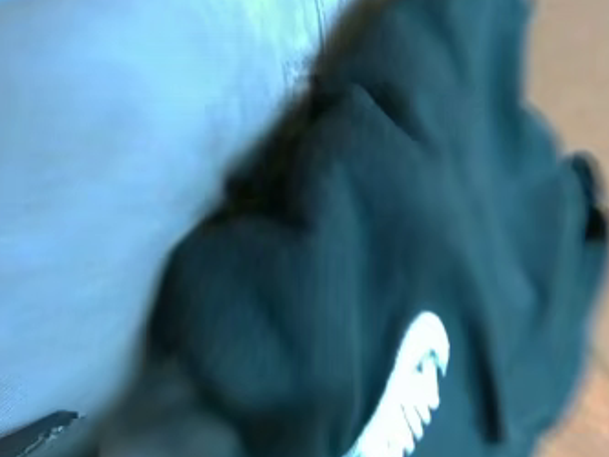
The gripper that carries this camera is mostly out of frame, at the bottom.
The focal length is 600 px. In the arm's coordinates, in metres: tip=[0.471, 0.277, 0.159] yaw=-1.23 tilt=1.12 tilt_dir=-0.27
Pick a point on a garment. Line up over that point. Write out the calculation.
Garment: pixel (383, 287)
Going straight down, the gripper lands at: (252, 449)
Error right in the image ≈ 0.018 m
Error up in the image ≈ 0.034 m
Image right, in the arm's axes = (cos(yaw), sin(yaw)) = (cos(-1.23), sin(-1.23)) = (0.334, -0.942)
Image up, in the arm's axes = (-sin(yaw), cos(yaw)) = (0.942, 0.334)
Move = error right × image right + error up × image up = 0.018 × (0.334, -0.942) + 0.034 × (0.942, 0.334) = (0.038, -0.006) m
Target = tip + move = (0.471, 0.277) + (0.038, -0.006) = (0.509, 0.271) m
Length of the move = √(0.038² + (-0.006)²) = 0.038 m
Lined up before moving (within 0.02 m)? 0.038 ≥ 0.02, so no
